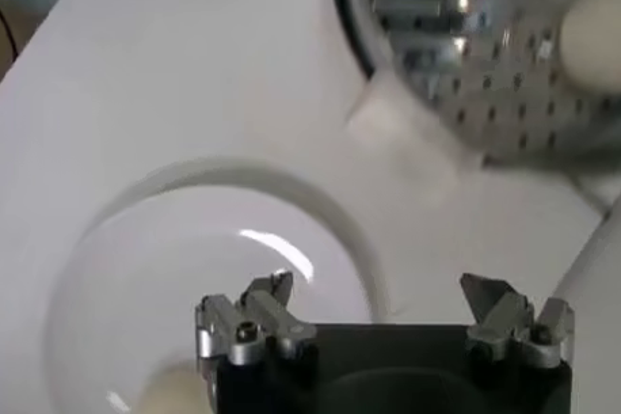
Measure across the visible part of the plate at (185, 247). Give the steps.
Actual size ≈ 29.8 cm
Edges: (44, 348), (329, 230)
Apparent size = sqrt((329 - 44)^2 + (348 - 230)^2) = 308 px
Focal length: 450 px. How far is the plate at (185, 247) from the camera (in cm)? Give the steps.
Distance from the camera = focal length * actual size / apparent size = 450 * 29.8 / 308 = 43.5 cm
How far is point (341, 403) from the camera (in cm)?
13.2
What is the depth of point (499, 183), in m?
0.505
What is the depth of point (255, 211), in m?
0.454
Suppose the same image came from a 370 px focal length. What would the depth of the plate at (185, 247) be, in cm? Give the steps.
Distance from the camera = focal length * actual size / apparent size = 370 * 29.8 / 308 = 35.8 cm
